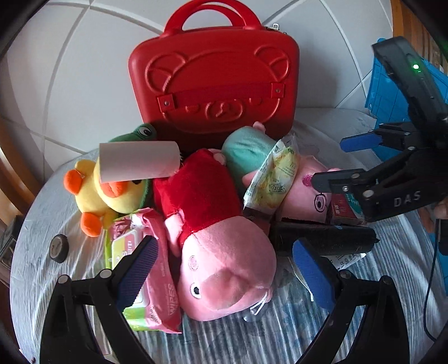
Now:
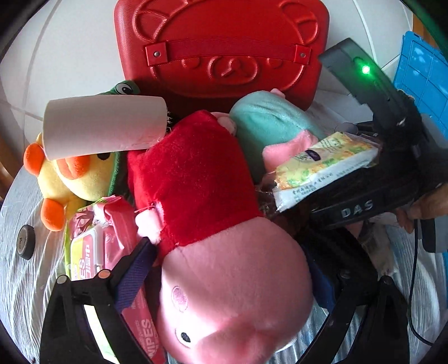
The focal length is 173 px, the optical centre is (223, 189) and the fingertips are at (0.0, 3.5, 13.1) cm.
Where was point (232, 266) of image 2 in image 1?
[221, 240]
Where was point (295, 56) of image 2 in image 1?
[271, 93]
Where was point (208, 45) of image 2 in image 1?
[204, 94]
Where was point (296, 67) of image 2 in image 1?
[274, 101]
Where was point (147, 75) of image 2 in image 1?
[160, 118]
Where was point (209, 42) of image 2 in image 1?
[204, 92]
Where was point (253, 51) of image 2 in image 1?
[238, 94]
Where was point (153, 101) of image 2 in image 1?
[169, 145]
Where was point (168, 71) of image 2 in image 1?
[176, 116]
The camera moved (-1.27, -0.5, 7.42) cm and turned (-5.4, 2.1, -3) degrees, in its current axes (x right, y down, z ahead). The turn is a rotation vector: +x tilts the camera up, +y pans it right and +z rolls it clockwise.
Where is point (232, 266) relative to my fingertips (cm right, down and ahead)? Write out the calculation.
In image 1: (221, 240)
Lens distortion: small
With the camera's turn undone = (221, 240) rotated by (5.4, -2.1, 3) degrees = (213, 222)
Shift in y = 222 - 266 = -44 px
Pixels from centre = 222 - 189 = 33 px
Depth = (focal length * move down - pixels from centre * move ahead) / shift = (173 * (-0.5) - 33 * 7.42) / (-44) = (-86.5 - 244.86) / (-44) = -331.36 / (-44) = 7.5 cm
Right of the camera ≈ 0.4 cm
Down from the camera ≈ 3.6 cm
From the fingertips = (right, down, depth) - fingertips = (0.4, 3.6, 7.5) - (0.0, 3.5, 13.1) = (0.4, 0.1, -5.6) cm
Would the fingertips close on that exact spot? no
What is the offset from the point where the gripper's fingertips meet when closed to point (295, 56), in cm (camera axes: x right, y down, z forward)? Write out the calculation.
In image 1: (271, 93)
Lens distortion: too large to triangulate
Estimated depth ≈ 16.3 cm
Right of the camera ≈ 9.6 cm
Down from the camera ≈ -17.7 cm
From the fingertips = (right, down, depth) - fingertips = (9.6, -17.7, 16.3) - (0.0, 3.5, 13.1) = (9.6, -21.2, 3.2) cm
Would the fingertips close on that exact spot? no
